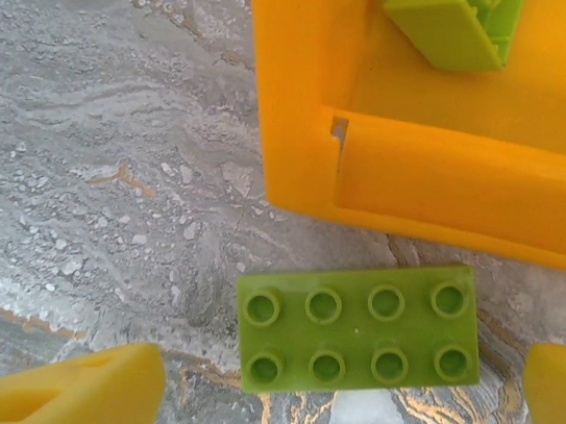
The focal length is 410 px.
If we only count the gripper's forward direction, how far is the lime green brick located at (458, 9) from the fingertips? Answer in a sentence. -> The axial distance from the jaws to the lime green brick located at (458, 9) is 2.6 centimetres.
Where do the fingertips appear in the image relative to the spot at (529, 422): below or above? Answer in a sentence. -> The fingertips appear above the spot at (529, 422) in the image.
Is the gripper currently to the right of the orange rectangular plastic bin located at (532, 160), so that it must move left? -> No
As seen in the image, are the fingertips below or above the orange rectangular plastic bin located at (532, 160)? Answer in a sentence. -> The fingertips appear below the orange rectangular plastic bin located at (532, 160) in the image.
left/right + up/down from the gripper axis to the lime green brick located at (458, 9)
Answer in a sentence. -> The sideways and vertical offset from the gripper's axis to the lime green brick located at (458, 9) is 2.4 centimetres right and 7.3 centimetres up.
